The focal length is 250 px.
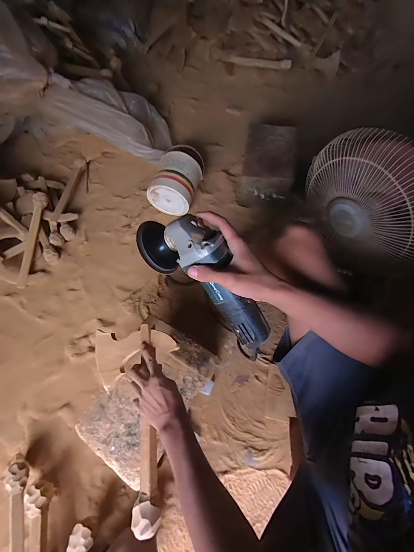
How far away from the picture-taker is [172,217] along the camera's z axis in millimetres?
1101

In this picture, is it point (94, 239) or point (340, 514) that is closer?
point (340, 514)

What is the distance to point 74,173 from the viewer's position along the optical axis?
1.150 m

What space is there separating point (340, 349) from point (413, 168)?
0.328 metres

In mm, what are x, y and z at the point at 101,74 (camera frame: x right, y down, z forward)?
(-473, -906, 1137)

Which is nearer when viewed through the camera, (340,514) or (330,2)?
(340,514)

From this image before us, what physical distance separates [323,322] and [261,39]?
1.532m

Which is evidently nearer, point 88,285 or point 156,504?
point 156,504

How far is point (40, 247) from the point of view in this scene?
1.007 m

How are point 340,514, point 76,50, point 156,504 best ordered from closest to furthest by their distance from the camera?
1. point 340,514
2. point 156,504
3. point 76,50

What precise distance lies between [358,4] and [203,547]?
1.891 meters

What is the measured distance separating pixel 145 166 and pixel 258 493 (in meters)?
1.266

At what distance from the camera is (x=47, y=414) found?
0.758 m

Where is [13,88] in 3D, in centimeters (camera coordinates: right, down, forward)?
(-70.9, -68.6, 92.8)

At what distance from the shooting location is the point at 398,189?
1.504 feet

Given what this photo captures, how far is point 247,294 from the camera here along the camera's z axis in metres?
0.383

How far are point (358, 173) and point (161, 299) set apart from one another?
68.5 centimetres

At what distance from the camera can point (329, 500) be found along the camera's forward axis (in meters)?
0.374

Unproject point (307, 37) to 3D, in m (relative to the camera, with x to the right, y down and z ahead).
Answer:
(0.524, -1.243, 1.326)

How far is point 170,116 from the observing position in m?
1.348

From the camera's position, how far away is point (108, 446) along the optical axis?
0.576 m

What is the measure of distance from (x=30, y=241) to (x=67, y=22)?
3.062 feet

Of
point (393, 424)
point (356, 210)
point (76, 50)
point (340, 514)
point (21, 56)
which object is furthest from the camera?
point (76, 50)
